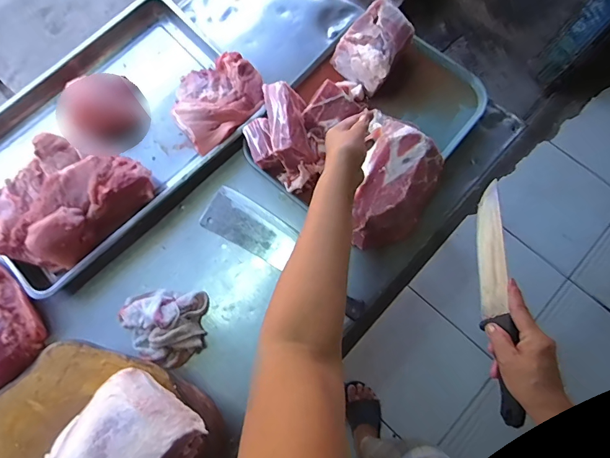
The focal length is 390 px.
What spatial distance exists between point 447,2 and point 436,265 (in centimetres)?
113.2

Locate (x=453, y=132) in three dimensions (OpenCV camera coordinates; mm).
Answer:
(311, -202, 817)

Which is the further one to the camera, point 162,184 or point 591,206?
point 591,206

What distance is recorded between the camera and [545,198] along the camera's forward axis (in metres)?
1.513

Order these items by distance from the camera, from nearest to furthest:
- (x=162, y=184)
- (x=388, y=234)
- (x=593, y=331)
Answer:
(x=388, y=234)
(x=162, y=184)
(x=593, y=331)

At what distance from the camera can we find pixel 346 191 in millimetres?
468

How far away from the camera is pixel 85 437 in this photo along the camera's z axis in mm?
479

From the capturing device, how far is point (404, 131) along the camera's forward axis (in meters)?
0.690

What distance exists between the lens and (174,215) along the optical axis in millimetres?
779

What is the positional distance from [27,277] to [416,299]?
3.726ft

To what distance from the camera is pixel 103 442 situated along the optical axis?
47.7 centimetres

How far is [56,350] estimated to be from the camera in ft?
2.060

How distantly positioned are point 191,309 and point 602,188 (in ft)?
5.050

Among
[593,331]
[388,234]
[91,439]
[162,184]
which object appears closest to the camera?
[91,439]

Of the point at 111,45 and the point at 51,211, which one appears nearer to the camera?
the point at 51,211

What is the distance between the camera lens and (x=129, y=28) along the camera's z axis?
2.848 ft

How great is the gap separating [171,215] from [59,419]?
15.13 inches

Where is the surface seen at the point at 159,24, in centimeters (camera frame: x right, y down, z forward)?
(-32.1, -45.2, 86.1)

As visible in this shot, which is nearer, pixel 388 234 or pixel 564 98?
pixel 388 234

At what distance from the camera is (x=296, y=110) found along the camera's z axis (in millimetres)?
757

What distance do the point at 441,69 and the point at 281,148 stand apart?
40.3 centimetres

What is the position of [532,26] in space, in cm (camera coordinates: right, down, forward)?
(94.7, -84.3, 162.4)

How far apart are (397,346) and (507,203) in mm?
728
